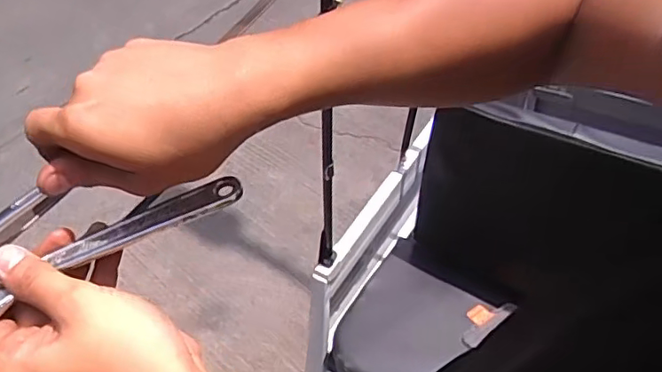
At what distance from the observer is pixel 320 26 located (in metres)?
0.32

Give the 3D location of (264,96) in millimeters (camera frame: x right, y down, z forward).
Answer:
(-35, -47, 290)

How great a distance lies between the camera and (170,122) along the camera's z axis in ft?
0.92

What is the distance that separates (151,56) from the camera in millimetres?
300

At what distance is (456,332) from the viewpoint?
50.77 inches

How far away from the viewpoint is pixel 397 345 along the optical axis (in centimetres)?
126.0

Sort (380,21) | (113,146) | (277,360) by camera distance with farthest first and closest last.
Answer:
1. (277,360)
2. (380,21)
3. (113,146)

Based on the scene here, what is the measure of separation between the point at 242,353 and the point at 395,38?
6.741ft

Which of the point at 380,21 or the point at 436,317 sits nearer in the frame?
the point at 380,21

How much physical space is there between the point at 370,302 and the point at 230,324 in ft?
3.65

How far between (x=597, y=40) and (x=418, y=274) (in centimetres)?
108.2

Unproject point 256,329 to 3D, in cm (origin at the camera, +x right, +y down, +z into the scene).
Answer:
(-30.6, 57.8, 226.5)

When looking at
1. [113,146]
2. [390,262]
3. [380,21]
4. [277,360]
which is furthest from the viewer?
[277,360]

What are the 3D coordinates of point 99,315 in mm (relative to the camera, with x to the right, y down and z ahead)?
(-121, 68, 283)

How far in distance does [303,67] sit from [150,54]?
0.09m

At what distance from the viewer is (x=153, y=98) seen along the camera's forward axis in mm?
283

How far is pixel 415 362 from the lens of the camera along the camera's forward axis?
4.065 feet

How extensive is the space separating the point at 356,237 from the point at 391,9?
1019mm

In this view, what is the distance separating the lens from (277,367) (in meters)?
2.17

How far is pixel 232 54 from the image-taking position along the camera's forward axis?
0.977 feet

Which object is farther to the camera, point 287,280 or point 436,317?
point 287,280

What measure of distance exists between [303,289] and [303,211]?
0.34 metres

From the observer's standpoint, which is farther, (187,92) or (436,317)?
(436,317)
